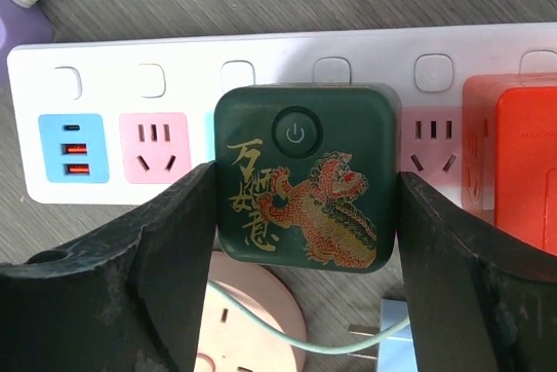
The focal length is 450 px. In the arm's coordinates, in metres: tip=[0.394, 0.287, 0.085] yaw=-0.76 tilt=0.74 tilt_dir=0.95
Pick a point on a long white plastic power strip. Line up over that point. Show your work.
Long white plastic power strip: at (159, 75)
Going straight down, the gripper lands at: (308, 177)
Gap right in the image ≈ -0.075 m
Gap up in the image ≈ 0.032 m
Image right, in the arm's axes = (cos(yaw), sin(yaw)) = (cos(-0.76), sin(-0.76)) = (0.725, -0.689)
Image up, in the arm's axes = (-sin(yaw), cos(yaw)) = (0.689, 0.725)
Move = gap right · image right + gap up · image up = -0.075 · (0.725, -0.689) + 0.032 · (0.689, 0.725) = (-0.032, 0.075) m
New position = tip + move = (0.394, 0.287) + (-0.032, 0.075) = (0.362, 0.362) m
Length of the move = √((-0.032)² + 0.075²) = 0.082 m
Lined up already (within 0.02 m)? 0.082 ≥ 0.02, so no
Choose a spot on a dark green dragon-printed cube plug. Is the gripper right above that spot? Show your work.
Dark green dragon-printed cube plug: at (307, 137)
Going straight down, the gripper lands at: (308, 177)
Gap right in the image ≈ 0.003 m
Gap up in the image ≈ 0.018 m
Image right, in the arm's axes = (cos(yaw), sin(yaw)) = (cos(-0.76), sin(-0.76)) = (0.725, -0.689)
Image up, in the arm's axes = (-sin(yaw), cos(yaw)) = (0.689, 0.725)
Move = gap right · image right + gap up · image up = 0.003 · (0.725, -0.689) + 0.018 · (0.689, 0.725) = (0.015, 0.011) m
New position = tip + move = (0.394, 0.287) + (0.015, 0.011) = (0.409, 0.298) m
Length of the move = √(0.015² + 0.011²) = 0.019 m
Lined up (within 0.02 m)? 0.019 < 0.02, so yes
